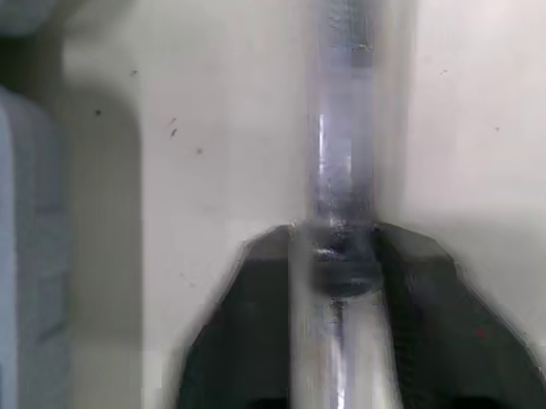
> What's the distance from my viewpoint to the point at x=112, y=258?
Roughly 108 millimeters.
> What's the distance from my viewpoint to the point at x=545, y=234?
Roughly 90 millimeters.
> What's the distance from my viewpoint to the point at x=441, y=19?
Roughly 91 millimeters.
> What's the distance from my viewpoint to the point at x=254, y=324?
Roughly 71 millimeters.
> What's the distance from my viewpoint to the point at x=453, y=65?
Roughly 91 millimeters.
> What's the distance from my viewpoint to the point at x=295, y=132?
Roughly 98 millimeters.
